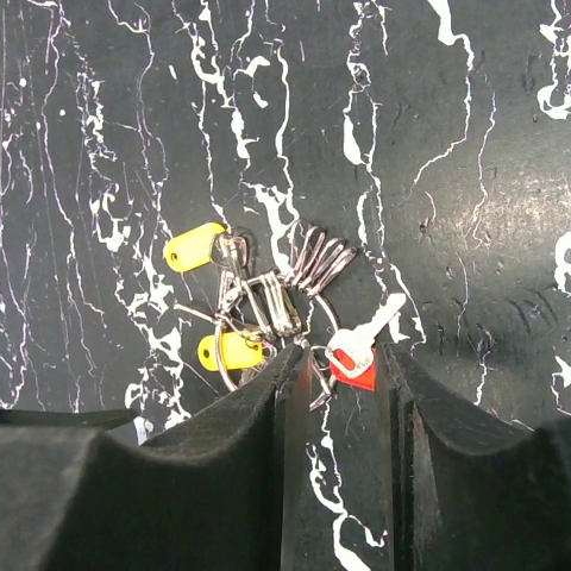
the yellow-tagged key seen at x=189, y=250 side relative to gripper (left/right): Left
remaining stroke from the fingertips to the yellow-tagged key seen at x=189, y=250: 0.124 metres
